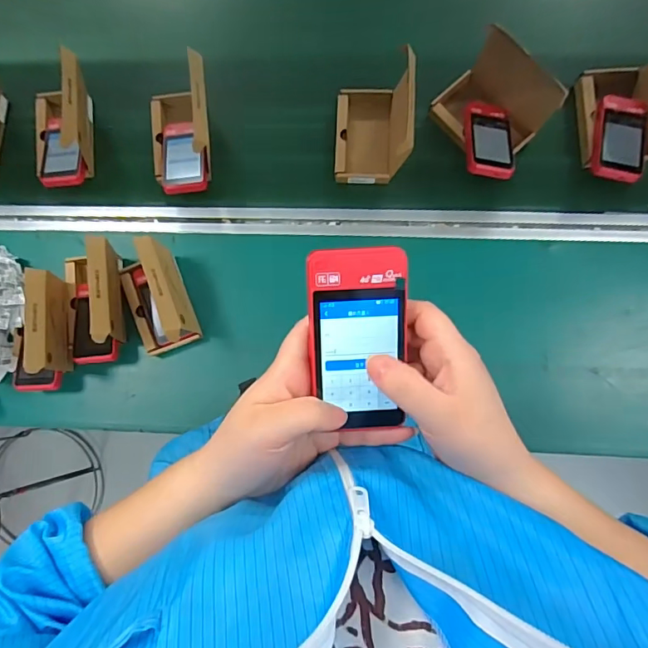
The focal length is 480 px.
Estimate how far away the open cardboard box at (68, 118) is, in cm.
71.1
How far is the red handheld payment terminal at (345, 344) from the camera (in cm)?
31.7
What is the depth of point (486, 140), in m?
0.69
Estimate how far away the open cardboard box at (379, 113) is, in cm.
68.9
